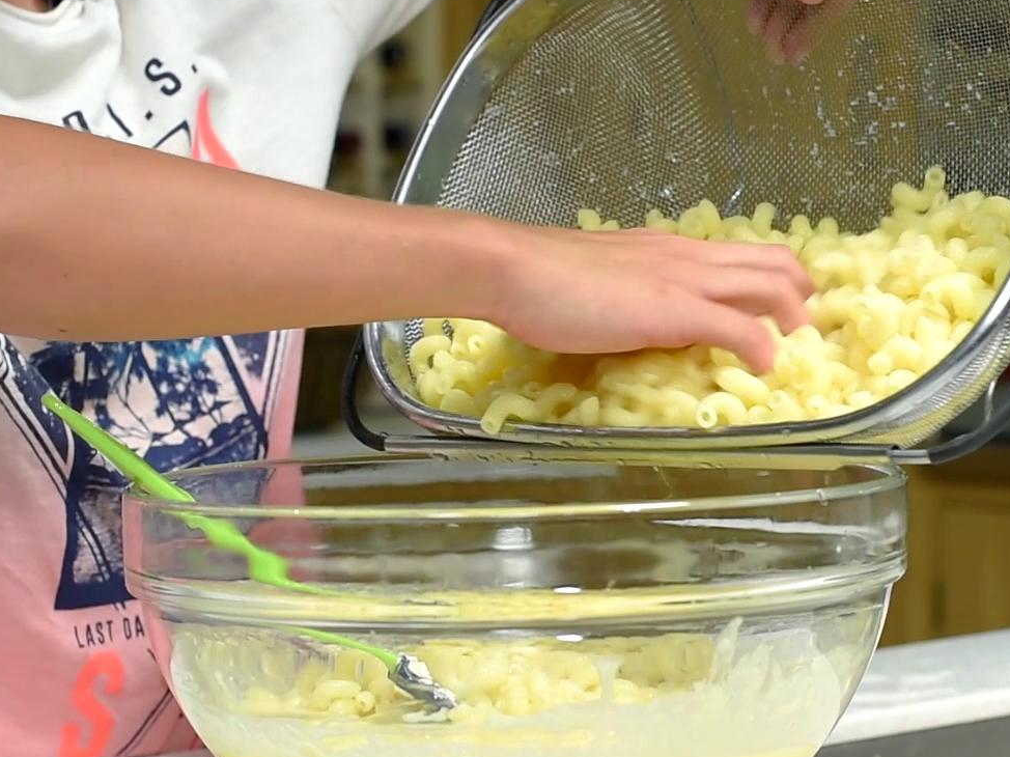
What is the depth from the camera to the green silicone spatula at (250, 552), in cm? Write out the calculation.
Edge pixels: (42, 401), (453, 709)
Physical size across the view ≈ 19.4 cm
Apparent size = √((453 − 42)² + (709 − 401)²) = 514 px
Focal length ≈ 2150 px
Distance = focal length × physical size ÷ apparent size = 2150 × 19.4 ÷ 514 = 81.1 cm
